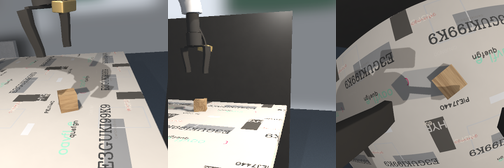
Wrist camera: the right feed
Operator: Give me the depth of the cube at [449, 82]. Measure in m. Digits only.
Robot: 0.199
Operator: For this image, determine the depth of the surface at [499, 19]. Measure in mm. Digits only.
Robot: 188
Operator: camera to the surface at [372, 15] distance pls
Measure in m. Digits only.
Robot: 0.560
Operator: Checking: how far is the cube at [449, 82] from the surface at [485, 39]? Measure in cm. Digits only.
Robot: 14.0
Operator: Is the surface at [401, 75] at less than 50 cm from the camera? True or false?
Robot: true
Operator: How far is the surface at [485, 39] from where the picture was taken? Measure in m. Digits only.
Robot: 0.208
